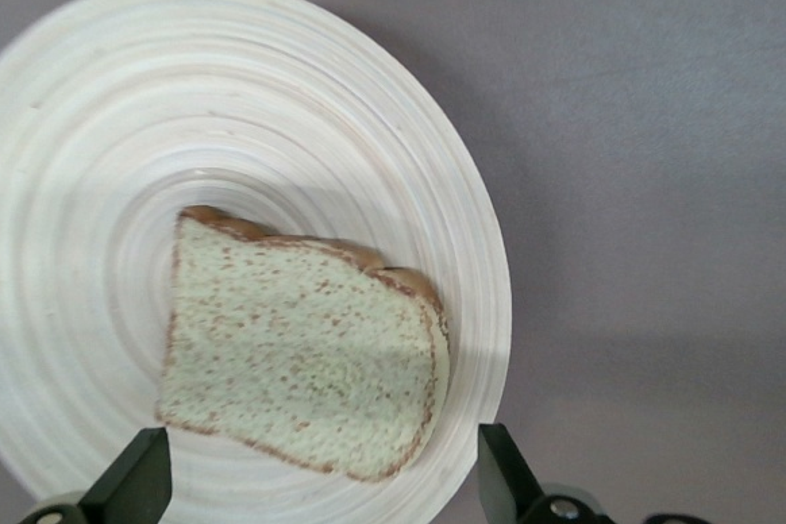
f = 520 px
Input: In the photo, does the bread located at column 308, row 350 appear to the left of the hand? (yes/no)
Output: yes
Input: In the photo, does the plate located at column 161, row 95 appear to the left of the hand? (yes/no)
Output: yes
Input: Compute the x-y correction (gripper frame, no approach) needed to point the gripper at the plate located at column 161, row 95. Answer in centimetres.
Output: 8.3 cm to the left and 12.1 cm up
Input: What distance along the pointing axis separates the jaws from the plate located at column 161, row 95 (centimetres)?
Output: 10.3 cm
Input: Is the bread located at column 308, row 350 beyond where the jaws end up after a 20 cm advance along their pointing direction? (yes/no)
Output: no
